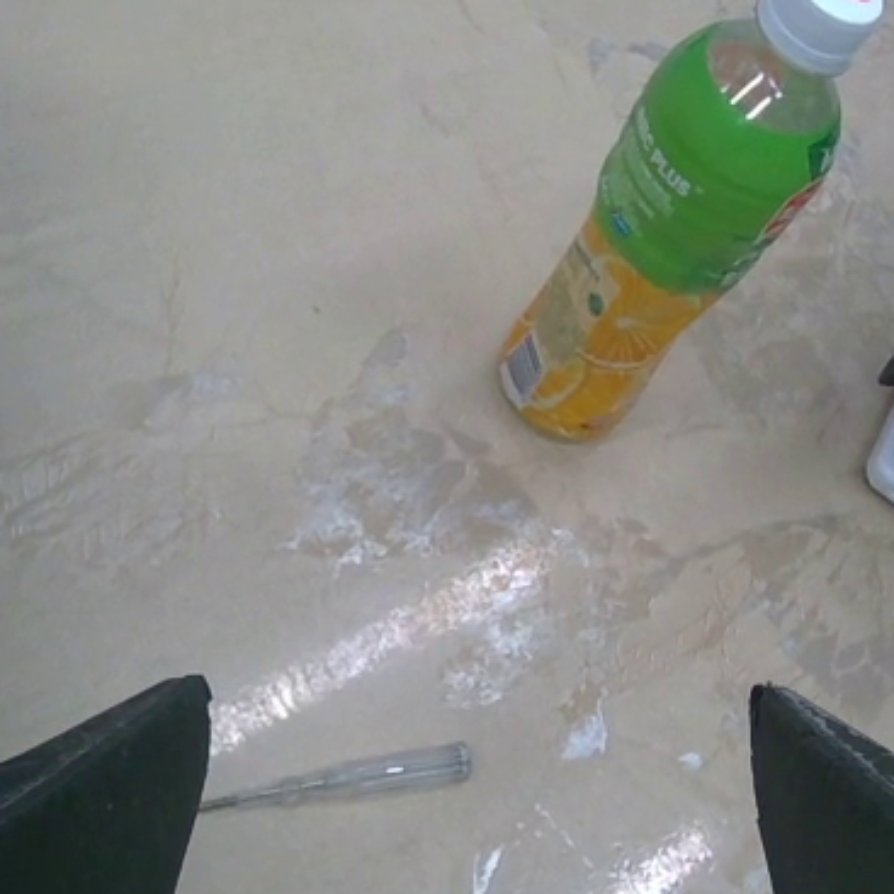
Prompt: Give the lateral move that would center the gripper on the thin grey stick at [341, 778].
Response: 2.4 inches left

Prompt: Report the distance the thin grey stick at [341, 778] lies ahead of the fingertips along the gripper's heading.
Response: 3.5 inches

